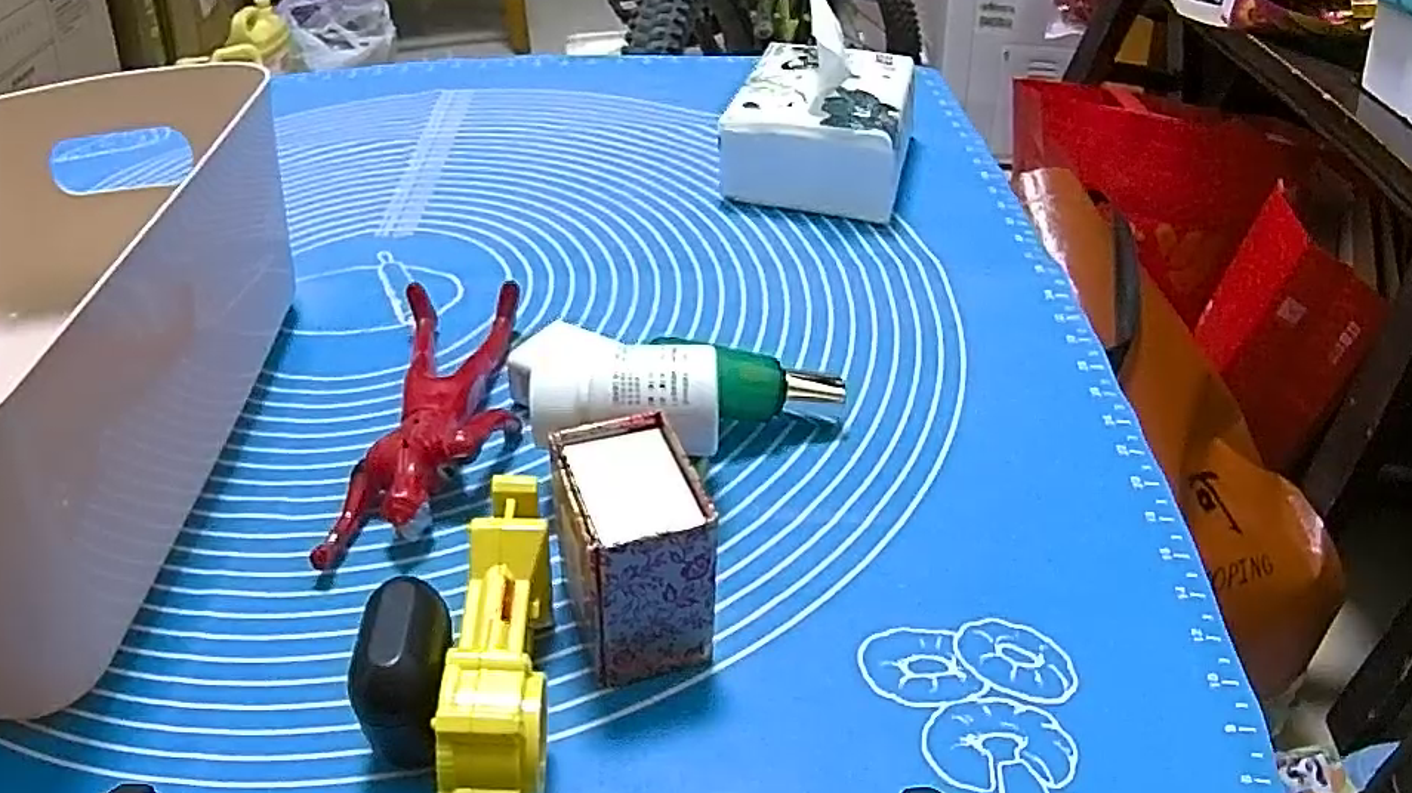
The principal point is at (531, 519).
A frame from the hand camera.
Query: Using a camera-centered coordinate system with x forward, y left, z up, where is the yellow toy, in cm?
Result: (28.5, 1.1, -3.3)
Query: Express the location of the white bottle relative to the camera as a 3D vector in cm, with the axes being x forward, y left, z up.
Result: (35.6, -3.1, 5.1)
